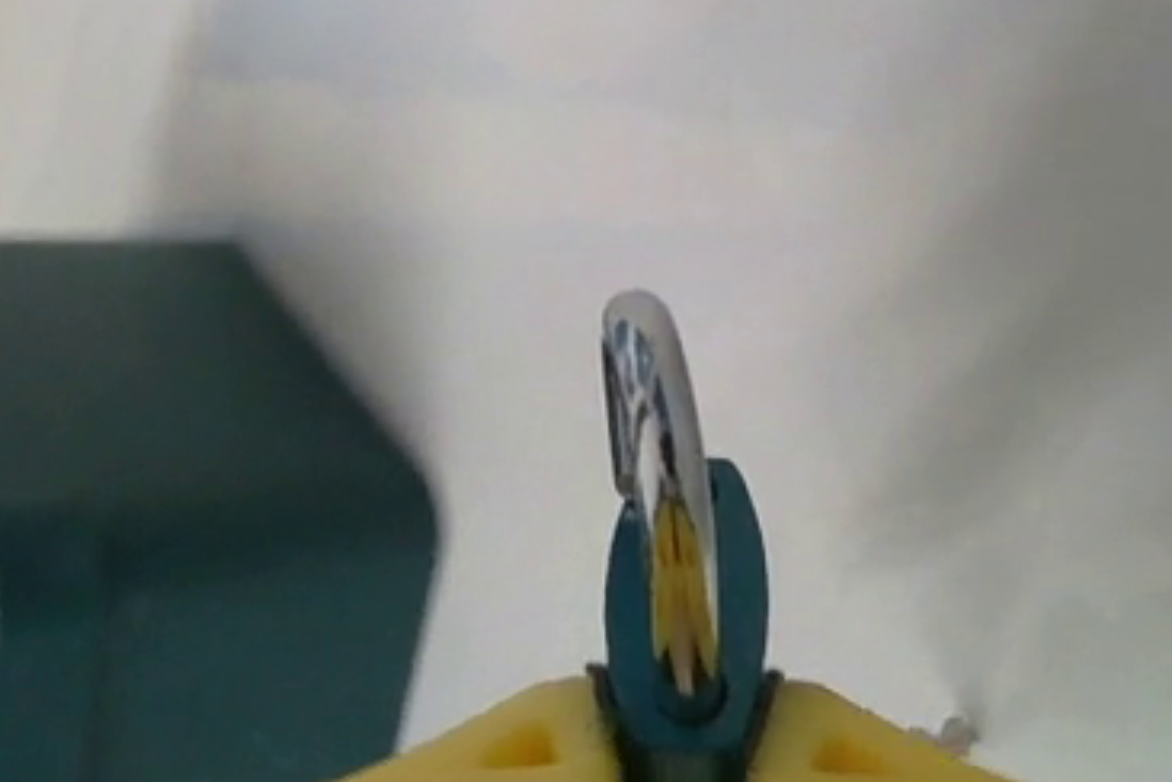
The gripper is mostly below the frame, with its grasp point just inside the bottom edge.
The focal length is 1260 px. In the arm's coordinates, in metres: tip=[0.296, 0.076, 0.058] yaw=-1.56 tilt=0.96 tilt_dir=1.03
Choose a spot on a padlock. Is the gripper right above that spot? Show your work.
Padlock: at (683, 565)
Spot straight below the gripper: (1073, 638)
Gap right in the picture: about 0.008 m (as if seen from straight overhead; perspective puts the point's pixel left of the landing spot)
Gap up in the picture: about 0.017 m
Picture right, in the arm's axes = (cos(yaw), sin(yaw)) = (cos(-1.56), sin(-1.56)) = (0.011, -1.000)
Picture up, in the arm's axes = (-sin(yaw), cos(yaw)) = (1.000, 0.011)
Move = gap right * picture right + gap up * picture up = 0.008 * (0.011, -1.000) + 0.017 * (1.000, 0.011) = (0.017, -0.008) m
Target = tip + move = (0.296, 0.076) + (0.017, -0.008) = (0.313, 0.068) m
Length of the move = sqrt(0.017^2 + (-0.008)^2) = 0.019 m
Lined up (within 0.02 m)? 0.019 < 0.02, so yes
